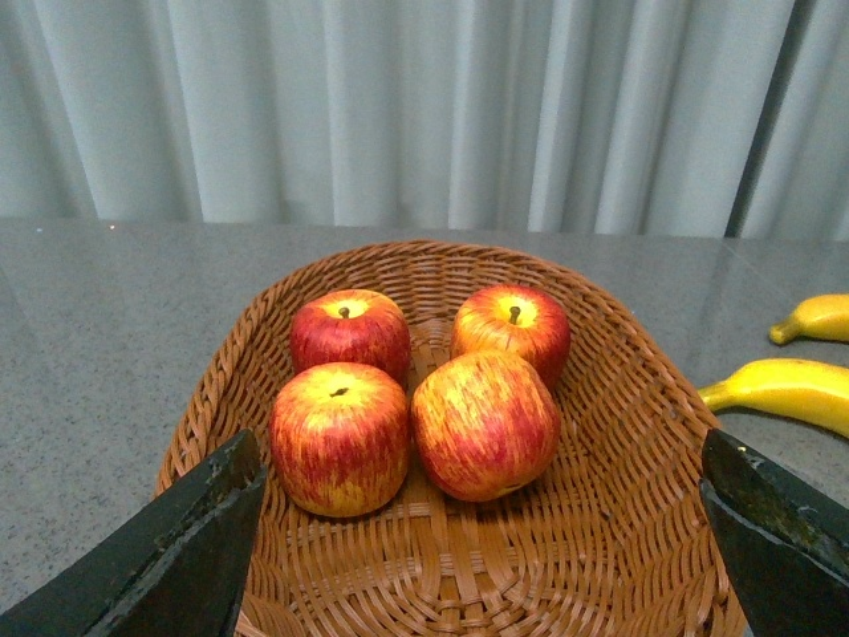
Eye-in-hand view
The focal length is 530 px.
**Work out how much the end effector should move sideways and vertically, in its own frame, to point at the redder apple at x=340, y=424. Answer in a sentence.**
The in-plane displacement from the gripper axis to the redder apple at x=340, y=424 amounts to 4 cm to the left and 8 cm down.

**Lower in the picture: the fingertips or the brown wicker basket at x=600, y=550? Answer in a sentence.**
The brown wicker basket at x=600, y=550 is lower in the picture.

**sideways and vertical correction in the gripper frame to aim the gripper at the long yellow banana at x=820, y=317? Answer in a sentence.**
In the gripper's frame, pointing the fingers straight at the long yellow banana at x=820, y=317 calls for a shift of 31 cm to the right and 14 cm down.

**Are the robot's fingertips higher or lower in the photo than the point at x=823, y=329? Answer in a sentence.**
The robot's fingertips are lower in the photo.

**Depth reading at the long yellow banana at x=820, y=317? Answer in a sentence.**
The depth is 42 cm.

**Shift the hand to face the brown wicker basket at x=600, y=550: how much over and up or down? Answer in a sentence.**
Translate 7 cm to the right and 14 cm down.

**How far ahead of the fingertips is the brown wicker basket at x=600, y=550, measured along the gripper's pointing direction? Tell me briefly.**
8 cm ahead.

